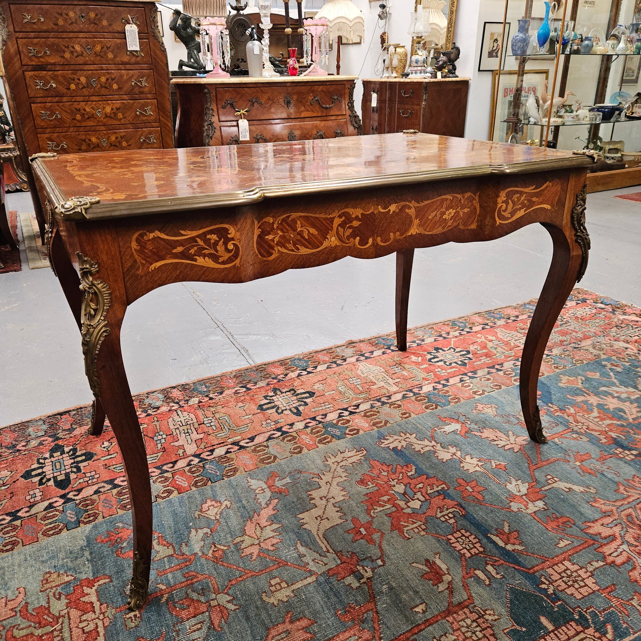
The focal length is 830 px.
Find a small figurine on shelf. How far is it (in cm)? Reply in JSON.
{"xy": [187, 40], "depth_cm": 428.3}
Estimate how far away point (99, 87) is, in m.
3.625
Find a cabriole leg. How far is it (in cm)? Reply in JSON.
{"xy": [119, 409], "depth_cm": 161.4}
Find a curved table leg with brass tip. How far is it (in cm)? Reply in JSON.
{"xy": [551, 306], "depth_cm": 206.2}
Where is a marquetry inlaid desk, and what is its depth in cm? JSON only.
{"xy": [282, 233], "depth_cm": 167.9}
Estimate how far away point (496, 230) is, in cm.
190.2
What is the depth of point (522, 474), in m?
2.067
